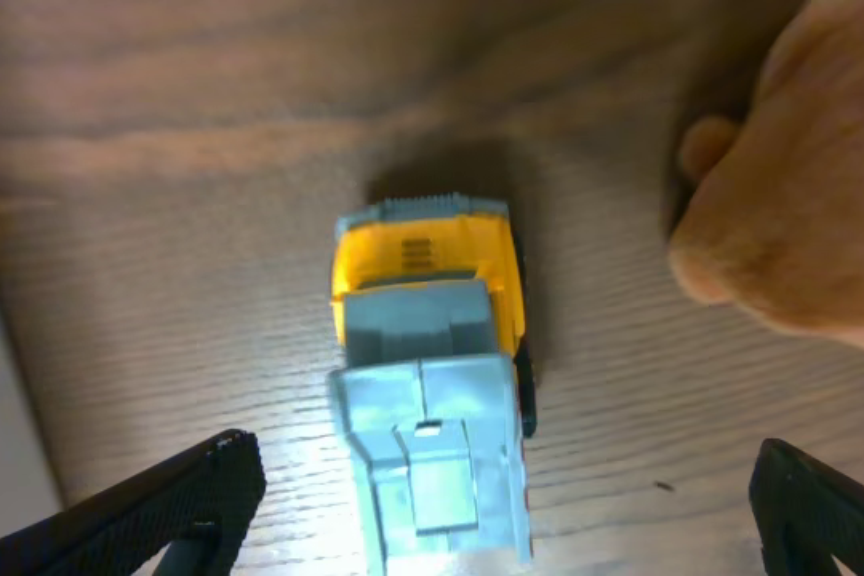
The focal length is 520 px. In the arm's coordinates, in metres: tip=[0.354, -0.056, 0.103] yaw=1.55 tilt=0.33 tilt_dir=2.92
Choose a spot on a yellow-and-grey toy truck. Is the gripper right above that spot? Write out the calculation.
Yellow-and-grey toy truck: at (432, 399)
Where the gripper would land: (489, 411)
Error right in the image: about -0.014 m
Error up in the image: about 0.004 m
Image right, in the arm's axes = (cos(yaw), sin(yaw)) = (cos(1.55), sin(1.55)) = (0.021, 1.000)
Image up, in the arm's axes = (-sin(yaw), cos(yaw)) = (-1.000, 0.021)
Move = error right * image right + error up * image up = -0.014 * (0.021, 1.000) + 0.004 * (-1.000, 0.021) = (-0.004, -0.014) m
Target = tip + move = (0.354, -0.056) + (-0.004, -0.014) = (0.350, -0.070) m
Distance to move = sqrt((-0.004)^2 + (-0.014)^2) = 0.015 m
Lined up (within 0.02 m)? 0.015 < 0.02, so yes
